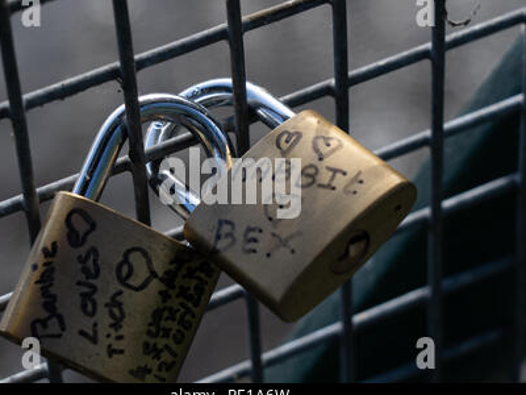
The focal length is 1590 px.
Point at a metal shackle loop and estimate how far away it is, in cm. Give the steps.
Position in the image: (151, 113)
Edge pixels: (84, 162), (216, 123)
Apparent size = √((216 - 84)² + (162 - 123)²) = 138 px
Real size ≈ 3.1 cm
Depth = focal length × real size / apparent size = 1590 × 3.1 / 138 = 35.7 cm
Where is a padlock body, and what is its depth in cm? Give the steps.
Position in the image: (318, 227)
Edge pixels: (226, 271), (382, 161)
Apparent size = √((382 - 226)² + (271 - 161)²) = 191 px
Real size ≈ 4.1 cm
Depth = focal length × real size / apparent size = 1590 × 4.1 / 191 = 34.1 cm
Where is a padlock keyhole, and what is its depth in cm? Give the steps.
Position in the image: (353, 252)
Edge pixels: (337, 273), (367, 233)
Apparent size = √((367 - 337)² + (273 - 233)²) = 50 px
Real size ≈ 1.1 cm
Depth = focal length × real size / apparent size = 1590 × 1.1 / 50 = 35.0 cm
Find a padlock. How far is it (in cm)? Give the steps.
Position in the image: (115, 269)
Edge pixels: (86, 371), (167, 95)
Apparent size = √((167 - 86)² + (371 - 95)²) = 288 px
Real size ≈ 6.4 cm
Depth = focal length × real size / apparent size = 1590 × 6.4 / 288 = 35.3 cm
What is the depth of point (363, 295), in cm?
50.5
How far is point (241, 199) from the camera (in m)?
0.352
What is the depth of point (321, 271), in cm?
34.5
